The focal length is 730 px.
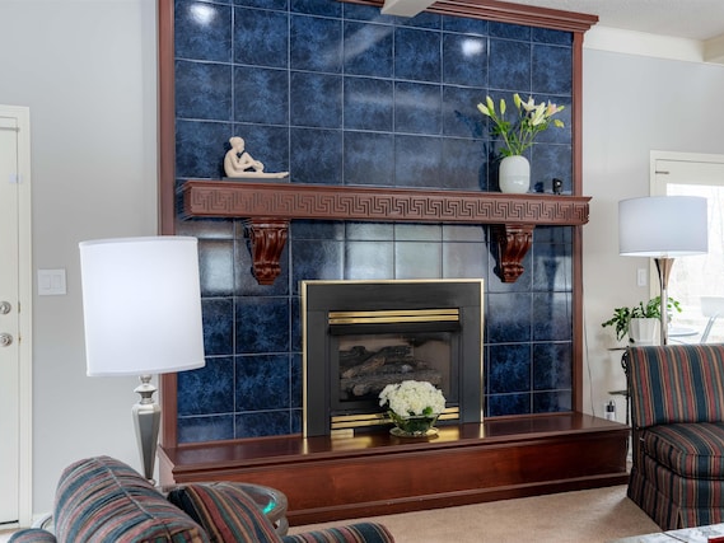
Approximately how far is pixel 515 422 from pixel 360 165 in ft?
5.53

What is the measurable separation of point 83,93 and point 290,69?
40.6 inches

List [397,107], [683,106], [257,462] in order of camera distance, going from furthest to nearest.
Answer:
[683,106], [397,107], [257,462]

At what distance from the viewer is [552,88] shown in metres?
4.41

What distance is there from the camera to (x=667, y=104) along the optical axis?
191 inches

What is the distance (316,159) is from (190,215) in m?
0.76

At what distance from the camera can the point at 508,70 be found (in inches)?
169

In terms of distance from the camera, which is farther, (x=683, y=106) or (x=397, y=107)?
(x=683, y=106)

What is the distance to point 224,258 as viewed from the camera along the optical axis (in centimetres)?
374

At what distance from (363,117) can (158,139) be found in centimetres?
108

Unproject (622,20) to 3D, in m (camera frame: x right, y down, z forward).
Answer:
(1.62, -1.55, 4.52)

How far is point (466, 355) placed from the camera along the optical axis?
164 inches

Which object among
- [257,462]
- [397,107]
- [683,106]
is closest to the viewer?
[257,462]

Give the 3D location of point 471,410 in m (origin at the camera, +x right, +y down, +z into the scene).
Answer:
(0.62, 0.79, 4.15)

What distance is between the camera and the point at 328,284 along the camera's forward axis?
3.89 meters

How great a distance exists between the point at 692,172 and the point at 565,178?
43.7 inches

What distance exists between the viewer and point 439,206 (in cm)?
389

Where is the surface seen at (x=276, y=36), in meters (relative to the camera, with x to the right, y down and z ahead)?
(-0.44, -1.22, 3.82)

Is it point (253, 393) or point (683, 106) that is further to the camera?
point (683, 106)

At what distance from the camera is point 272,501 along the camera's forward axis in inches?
82.3

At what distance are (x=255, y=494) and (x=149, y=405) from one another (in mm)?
431

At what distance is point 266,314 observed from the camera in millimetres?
3808
